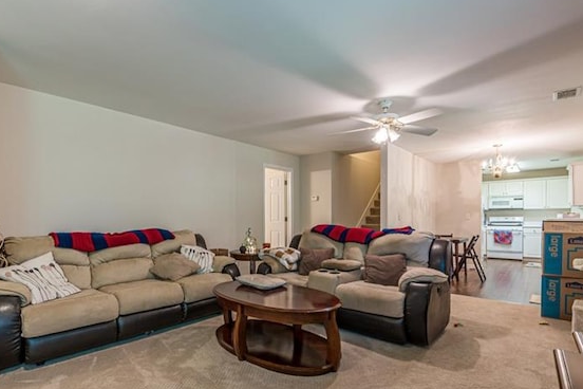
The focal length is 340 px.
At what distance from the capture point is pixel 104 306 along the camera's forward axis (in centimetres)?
284

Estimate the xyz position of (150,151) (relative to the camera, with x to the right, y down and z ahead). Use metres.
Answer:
(-1.94, -0.58, 4.60)

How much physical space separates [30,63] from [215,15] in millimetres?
1894

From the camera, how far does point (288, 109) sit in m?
4.13

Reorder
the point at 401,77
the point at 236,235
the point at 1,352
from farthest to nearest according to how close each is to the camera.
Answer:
the point at 236,235 > the point at 401,77 > the point at 1,352

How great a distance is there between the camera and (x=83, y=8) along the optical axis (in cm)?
210

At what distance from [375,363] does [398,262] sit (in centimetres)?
121

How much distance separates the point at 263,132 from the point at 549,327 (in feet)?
13.9

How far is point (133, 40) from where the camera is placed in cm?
249

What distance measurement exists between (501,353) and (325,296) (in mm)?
1579

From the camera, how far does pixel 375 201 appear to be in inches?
331

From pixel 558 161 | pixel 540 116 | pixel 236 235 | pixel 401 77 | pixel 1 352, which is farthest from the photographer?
pixel 558 161

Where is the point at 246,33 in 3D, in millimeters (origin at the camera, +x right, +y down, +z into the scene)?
(-321, -1133, 2418)

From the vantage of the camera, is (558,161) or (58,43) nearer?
(58,43)

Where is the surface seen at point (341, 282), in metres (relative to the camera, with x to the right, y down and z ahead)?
(0.51, 0.92, 3.54)

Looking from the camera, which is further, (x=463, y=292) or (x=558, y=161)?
(x=558, y=161)

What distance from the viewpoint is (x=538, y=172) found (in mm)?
9544

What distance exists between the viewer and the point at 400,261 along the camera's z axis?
11.9ft

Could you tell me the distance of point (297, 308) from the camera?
248 centimetres

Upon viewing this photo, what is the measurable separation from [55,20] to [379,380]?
3.32 metres

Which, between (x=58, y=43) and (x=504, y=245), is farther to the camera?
(x=504, y=245)

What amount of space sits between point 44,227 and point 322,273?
304 centimetres

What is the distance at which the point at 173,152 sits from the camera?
490 centimetres
